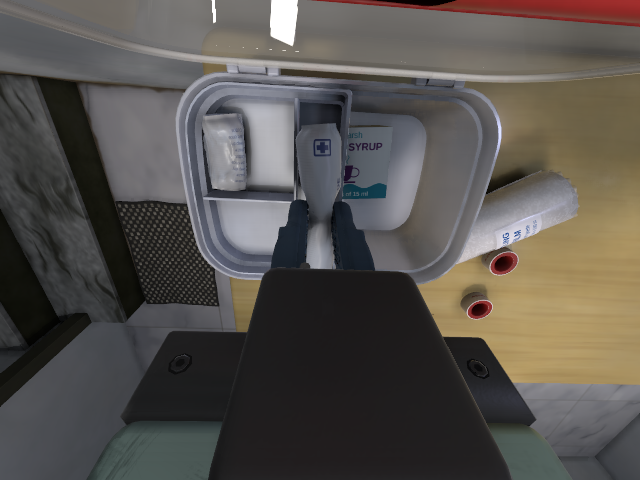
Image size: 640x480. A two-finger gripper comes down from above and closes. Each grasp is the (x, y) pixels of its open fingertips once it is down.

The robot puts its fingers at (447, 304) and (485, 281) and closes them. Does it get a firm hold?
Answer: No

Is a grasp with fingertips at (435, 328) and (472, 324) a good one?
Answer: No

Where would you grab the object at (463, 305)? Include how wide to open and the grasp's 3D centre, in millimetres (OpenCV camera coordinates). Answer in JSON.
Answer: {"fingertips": [[456, 313], [493, 291]], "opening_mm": 55, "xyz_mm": [206, 84, 333]}

